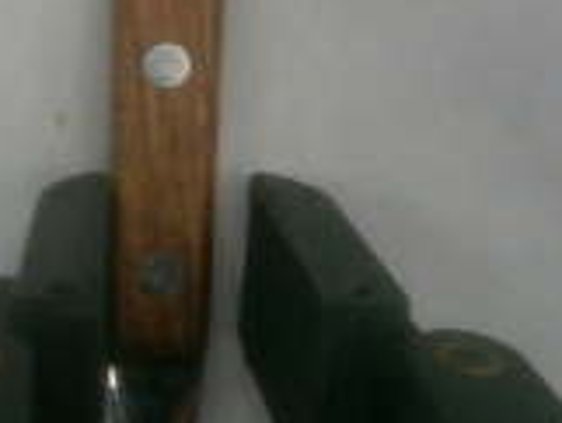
Estimate how far from the lens the fork at (x=172, y=26) is. [inches] Number only.
=> 3.9
Would point (x=333, y=180) be more than 9.4 inches from the camera in this shot? Answer yes or no.
=> no
checking depth order, point (x=434, y=194) or point (x=15, y=382) nearer the camera?
=> point (x=15, y=382)
Depth-wise, point (x=539, y=12) or point (x=155, y=194): which comes first?
=> point (x=155, y=194)
Estimate the camera's range to point (x=424, y=190). [inches] Number only.
=> 4.7
Find the distance between point (x=26, y=141) and the camera. [inches] Number only.
=> 4.2
